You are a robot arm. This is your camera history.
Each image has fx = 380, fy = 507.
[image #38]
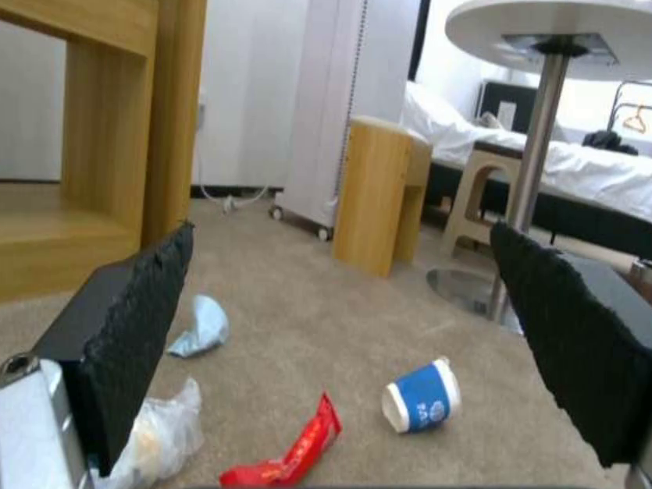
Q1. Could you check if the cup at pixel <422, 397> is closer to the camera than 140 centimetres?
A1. yes

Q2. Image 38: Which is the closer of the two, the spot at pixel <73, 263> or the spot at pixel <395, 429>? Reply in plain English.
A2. Of the spot at pixel <73, 263> and the spot at pixel <395, 429>, the one in front from the camera's view is the spot at pixel <395, 429>.

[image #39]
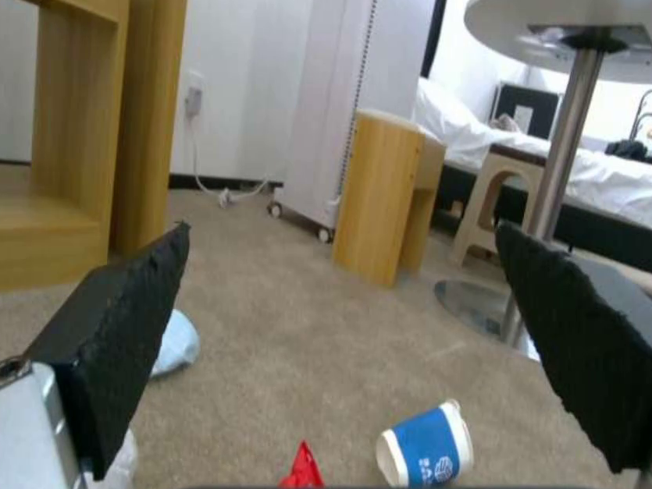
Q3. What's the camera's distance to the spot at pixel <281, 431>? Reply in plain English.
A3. The estimated depth of the spot at pixel <281, 431> from the camera is 56.7 centimetres.

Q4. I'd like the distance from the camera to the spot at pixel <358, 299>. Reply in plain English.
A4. From the lens, the spot at pixel <358, 299> is about 112.3 centimetres away.

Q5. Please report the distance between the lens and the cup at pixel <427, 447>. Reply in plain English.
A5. The cup at pixel <427, 447> lies at roughly 53.3 centimetres from the camera.

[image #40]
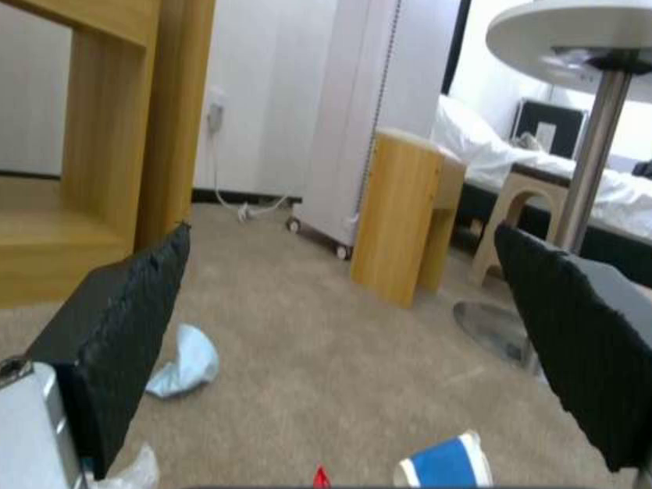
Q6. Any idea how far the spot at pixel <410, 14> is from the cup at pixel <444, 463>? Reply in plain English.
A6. distance from the spot at pixel <410, 14> to the cup at pixel <444, 463> is roughly 131.6 centimetres

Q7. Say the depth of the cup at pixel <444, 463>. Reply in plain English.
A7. Along the camera's viewing axis, the cup at pixel <444, 463> is 53.6 centimetres out.

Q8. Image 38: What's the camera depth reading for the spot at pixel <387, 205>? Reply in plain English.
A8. In camera coordinates, the spot at pixel <387, 205> has a depth of 137.6 centimetres.

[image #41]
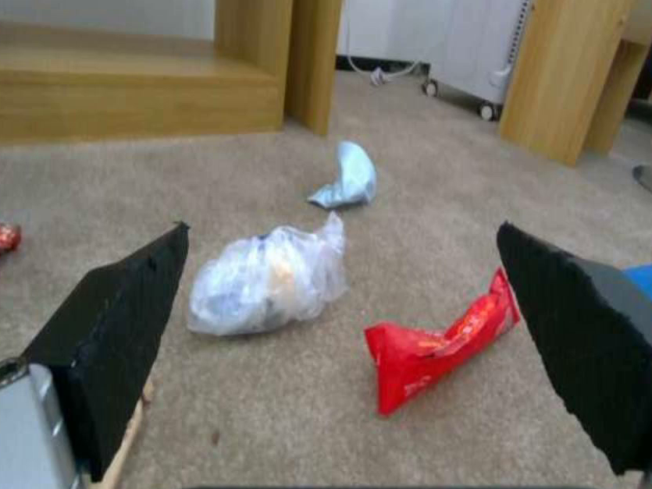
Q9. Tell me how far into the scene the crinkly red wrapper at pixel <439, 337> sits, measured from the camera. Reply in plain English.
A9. From where the picture was taken, the crinkly red wrapper at pixel <439, 337> is about 37.7 centimetres away.

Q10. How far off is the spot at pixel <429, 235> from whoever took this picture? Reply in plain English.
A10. The camera sees the spot at pixel <429, 235> at a depth of 61.1 centimetres.

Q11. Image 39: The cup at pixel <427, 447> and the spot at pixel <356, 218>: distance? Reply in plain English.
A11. Taking depth into account, the cup at pixel <427, 447> and the spot at pixel <356, 218> are 84.5 centimetres apart.

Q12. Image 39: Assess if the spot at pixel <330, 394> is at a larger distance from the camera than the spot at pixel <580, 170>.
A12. no

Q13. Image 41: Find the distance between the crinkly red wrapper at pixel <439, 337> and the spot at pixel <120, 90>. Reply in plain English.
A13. The Euclidean distance from the crinkly red wrapper at pixel <439, 337> to the spot at pixel <120, 90> measures 60.5 centimetres.

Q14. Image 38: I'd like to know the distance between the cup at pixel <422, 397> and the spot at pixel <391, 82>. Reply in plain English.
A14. A straight line from the cup at pixel <422, 397> to the spot at pixel <391, 82> would be 143.8 centimetres long.

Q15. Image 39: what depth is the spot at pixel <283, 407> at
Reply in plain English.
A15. The estimated depth of the spot at pixel <283, 407> from the camera is 61.3 centimetres.

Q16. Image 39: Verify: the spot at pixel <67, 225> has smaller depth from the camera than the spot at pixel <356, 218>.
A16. yes

